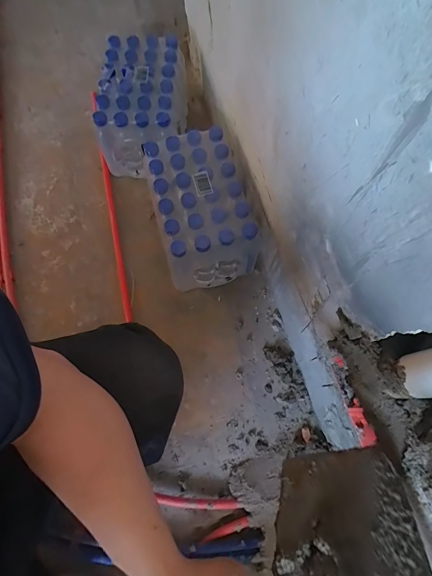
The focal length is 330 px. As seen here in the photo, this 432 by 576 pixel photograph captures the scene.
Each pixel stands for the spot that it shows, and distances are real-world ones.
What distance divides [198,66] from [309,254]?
73.2cm

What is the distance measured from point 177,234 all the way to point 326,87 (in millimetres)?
405

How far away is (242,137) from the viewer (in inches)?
27.88

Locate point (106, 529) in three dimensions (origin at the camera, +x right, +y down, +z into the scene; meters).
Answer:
(-0.100, 0.222, 0.307)

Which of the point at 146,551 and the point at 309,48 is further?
the point at 309,48

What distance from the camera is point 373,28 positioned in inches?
10.38

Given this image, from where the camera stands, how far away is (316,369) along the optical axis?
25.65 inches

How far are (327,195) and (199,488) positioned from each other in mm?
613

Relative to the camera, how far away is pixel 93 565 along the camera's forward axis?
0.62 metres

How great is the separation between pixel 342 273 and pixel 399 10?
263 mm

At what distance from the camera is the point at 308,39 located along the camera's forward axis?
0.36m

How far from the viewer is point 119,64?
0.80 metres

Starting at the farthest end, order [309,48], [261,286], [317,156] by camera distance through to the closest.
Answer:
[261,286] → [317,156] → [309,48]

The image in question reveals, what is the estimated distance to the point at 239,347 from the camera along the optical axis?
77.4 cm

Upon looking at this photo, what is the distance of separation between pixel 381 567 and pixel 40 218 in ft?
3.22

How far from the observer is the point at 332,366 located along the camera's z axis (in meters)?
0.56

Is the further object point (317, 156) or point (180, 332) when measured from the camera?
point (180, 332)

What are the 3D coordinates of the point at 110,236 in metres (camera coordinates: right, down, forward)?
(-0.286, -0.140, 0.909)

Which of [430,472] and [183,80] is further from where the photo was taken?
[183,80]

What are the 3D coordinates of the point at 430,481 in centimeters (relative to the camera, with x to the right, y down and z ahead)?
(24.4, 21.9, 37.9)

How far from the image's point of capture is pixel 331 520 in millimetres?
373

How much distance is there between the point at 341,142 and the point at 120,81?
0.68 m

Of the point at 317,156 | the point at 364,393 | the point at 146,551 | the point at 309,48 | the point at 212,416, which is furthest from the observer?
the point at 212,416
